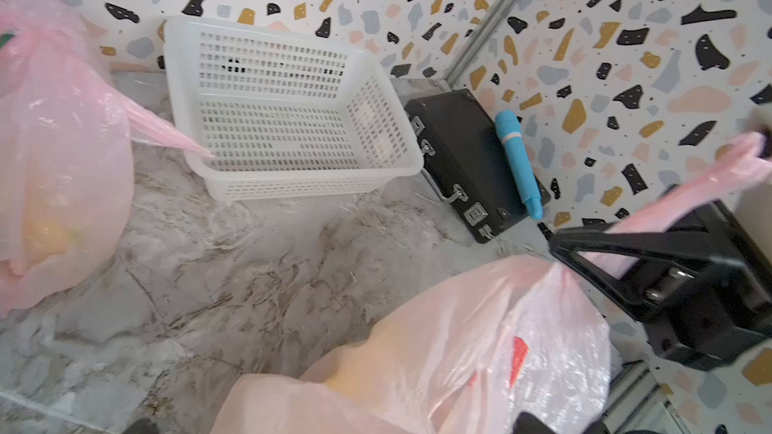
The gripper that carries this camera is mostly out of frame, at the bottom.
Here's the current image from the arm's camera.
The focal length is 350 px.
Query: The plastic bag at <15, 124> — how far ahead of the fingertips along the approach axis (cm)? Tell me briefly.
Result: 20.6 cm ahead.
Query: To get the tool pointing straight at the plastic bag at <15, 124>, which way do I go and by how much (cm)? Tell me briefly.
Result: 23.8 cm left and 3.9 cm up, roughly.
